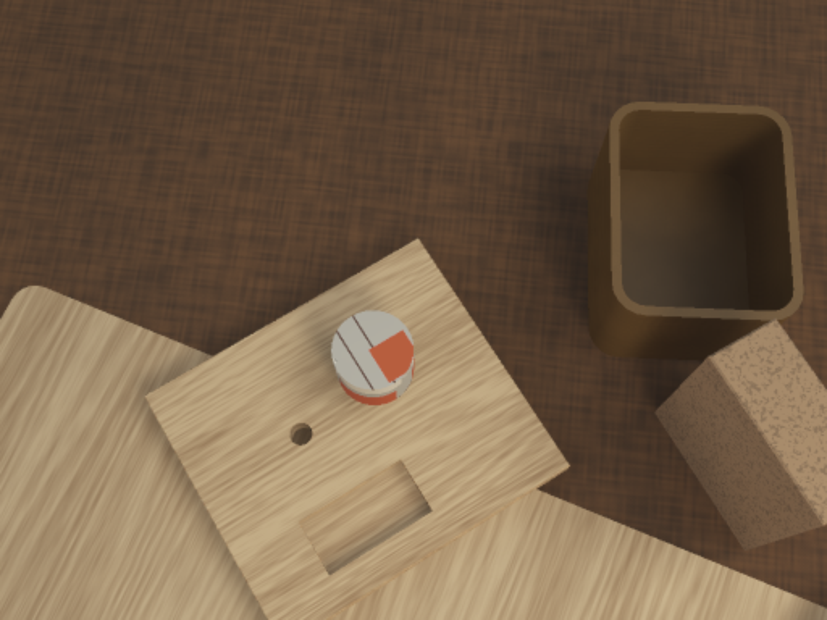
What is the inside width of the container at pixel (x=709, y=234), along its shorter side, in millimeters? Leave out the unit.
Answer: 68
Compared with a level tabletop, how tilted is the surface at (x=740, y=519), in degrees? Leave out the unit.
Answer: 90
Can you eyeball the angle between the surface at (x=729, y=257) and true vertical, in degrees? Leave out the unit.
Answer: 90
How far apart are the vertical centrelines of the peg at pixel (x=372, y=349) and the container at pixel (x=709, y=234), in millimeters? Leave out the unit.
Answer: 147
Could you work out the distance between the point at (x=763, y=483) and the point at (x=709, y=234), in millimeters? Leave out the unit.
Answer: 140
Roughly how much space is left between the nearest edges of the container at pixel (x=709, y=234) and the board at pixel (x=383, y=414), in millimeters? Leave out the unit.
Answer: 43
